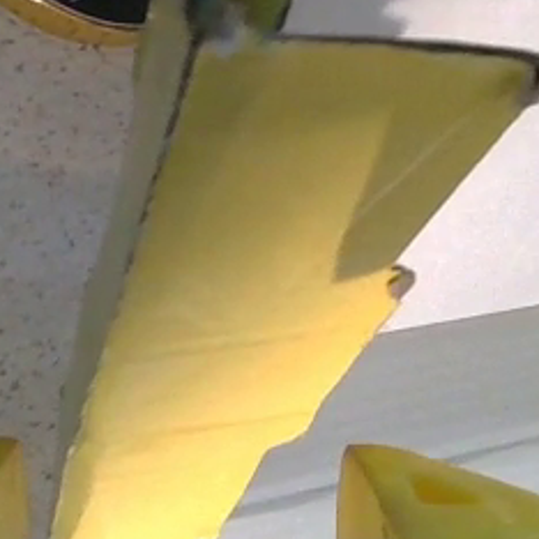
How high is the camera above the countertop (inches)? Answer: approximately 12.5 inches
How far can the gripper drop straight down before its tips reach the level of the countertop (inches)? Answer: approximately 9.2 inches
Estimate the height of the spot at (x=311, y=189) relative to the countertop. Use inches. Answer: approximately 10.0 inches
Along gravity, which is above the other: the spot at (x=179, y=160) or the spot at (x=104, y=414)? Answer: the spot at (x=179, y=160)
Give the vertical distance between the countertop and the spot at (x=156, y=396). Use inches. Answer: approximately 8.4 inches
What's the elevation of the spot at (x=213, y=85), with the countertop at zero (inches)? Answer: approximately 10.3 inches
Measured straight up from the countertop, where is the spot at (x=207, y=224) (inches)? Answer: approximately 9.7 inches
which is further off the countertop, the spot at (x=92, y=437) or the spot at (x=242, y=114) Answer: the spot at (x=242, y=114)
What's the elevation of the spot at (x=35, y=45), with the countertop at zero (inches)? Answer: approximately 0.0 inches
